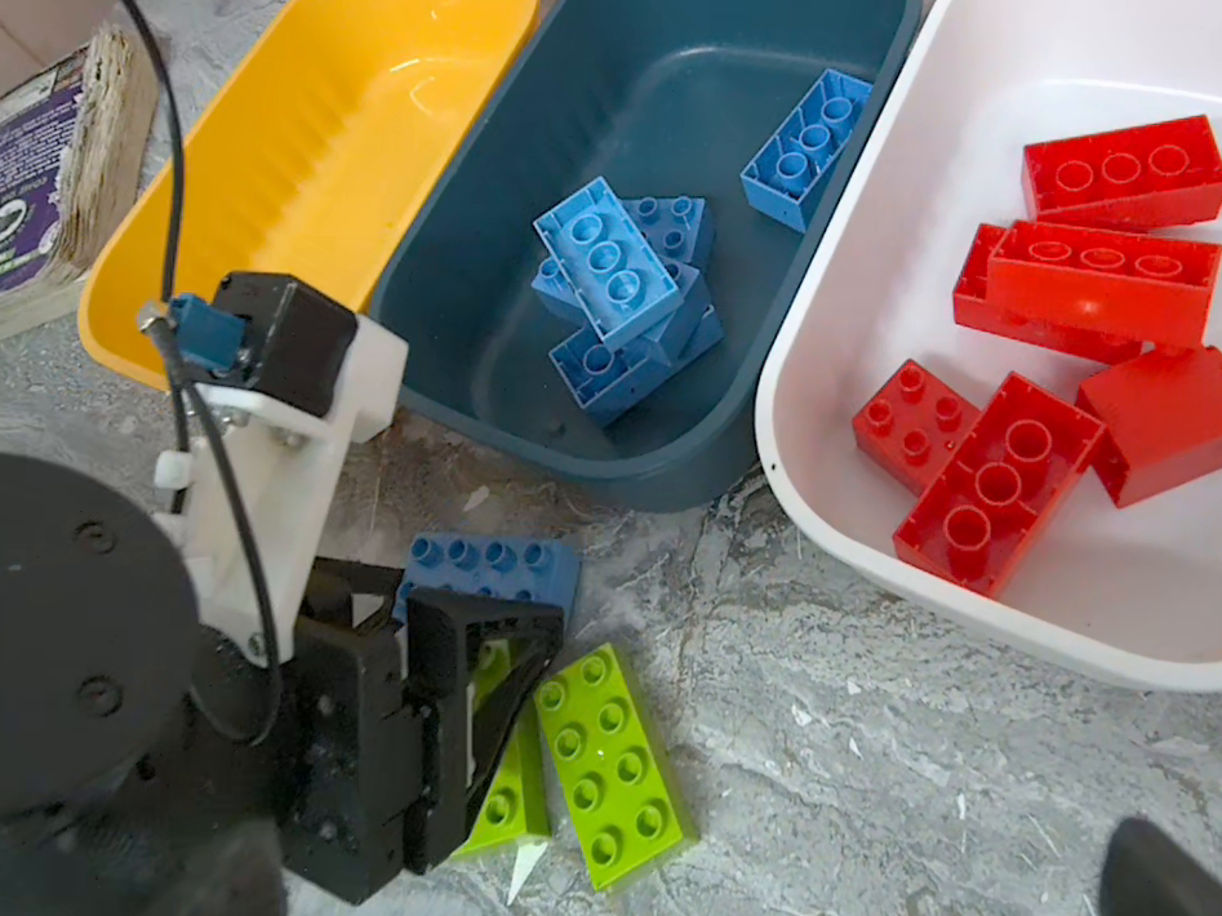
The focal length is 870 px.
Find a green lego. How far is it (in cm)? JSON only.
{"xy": [614, 774], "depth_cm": 27.5}
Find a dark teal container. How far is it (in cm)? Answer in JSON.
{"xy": [692, 32], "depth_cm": 43.1}
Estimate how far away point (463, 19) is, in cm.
46.7
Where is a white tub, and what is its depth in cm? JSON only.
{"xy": [1097, 27], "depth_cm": 34.2}
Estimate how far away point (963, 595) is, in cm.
22.5
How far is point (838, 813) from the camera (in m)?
0.270
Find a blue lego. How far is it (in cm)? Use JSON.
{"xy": [787, 173], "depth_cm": 37.1}
